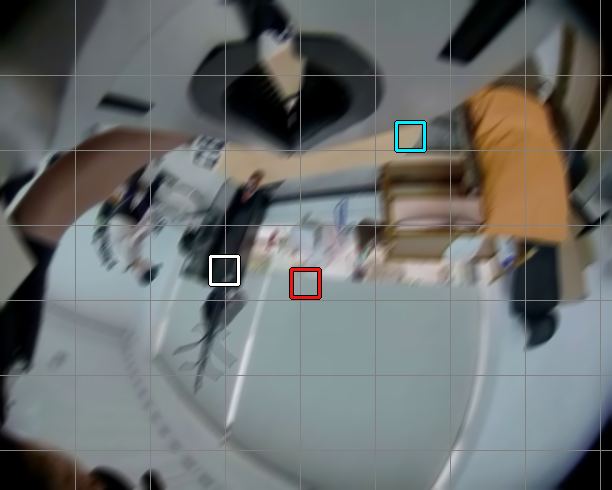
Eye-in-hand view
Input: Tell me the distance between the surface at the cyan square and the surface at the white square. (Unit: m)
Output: approximately 1.268 m
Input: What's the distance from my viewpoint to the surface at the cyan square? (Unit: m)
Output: approximately 0.434 m
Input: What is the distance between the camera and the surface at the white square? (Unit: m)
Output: approximately 1.048 m
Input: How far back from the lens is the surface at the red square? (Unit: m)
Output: approximately 1.326 m
